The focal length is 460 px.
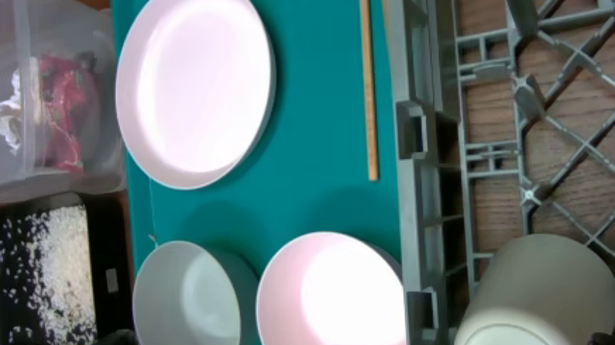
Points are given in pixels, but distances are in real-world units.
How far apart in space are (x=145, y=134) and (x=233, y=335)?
20.7cm

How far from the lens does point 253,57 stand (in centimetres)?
39.8

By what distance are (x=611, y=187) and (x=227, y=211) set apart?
11.79 inches

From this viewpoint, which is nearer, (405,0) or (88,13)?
(405,0)

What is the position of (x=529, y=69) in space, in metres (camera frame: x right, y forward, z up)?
(0.143, 0.282, 0.066)

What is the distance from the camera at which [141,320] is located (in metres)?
0.406

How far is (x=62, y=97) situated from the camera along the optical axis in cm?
44.0

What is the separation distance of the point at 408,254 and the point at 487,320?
0.161 feet

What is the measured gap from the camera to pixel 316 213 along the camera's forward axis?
365 mm

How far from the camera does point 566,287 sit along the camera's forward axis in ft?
0.629

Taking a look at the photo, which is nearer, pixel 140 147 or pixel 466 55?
pixel 466 55

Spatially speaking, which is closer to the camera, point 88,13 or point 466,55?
point 466,55

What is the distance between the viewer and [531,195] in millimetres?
266

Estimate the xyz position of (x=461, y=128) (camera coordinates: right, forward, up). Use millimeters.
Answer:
(102, 292, 29)

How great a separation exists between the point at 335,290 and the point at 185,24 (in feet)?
0.919

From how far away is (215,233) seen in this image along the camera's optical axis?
1.387 feet

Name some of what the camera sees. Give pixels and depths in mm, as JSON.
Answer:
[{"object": "rack", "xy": [416, 149], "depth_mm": 233}, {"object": "cup", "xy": [533, 337], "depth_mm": 175}]

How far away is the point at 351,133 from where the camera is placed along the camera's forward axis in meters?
0.350
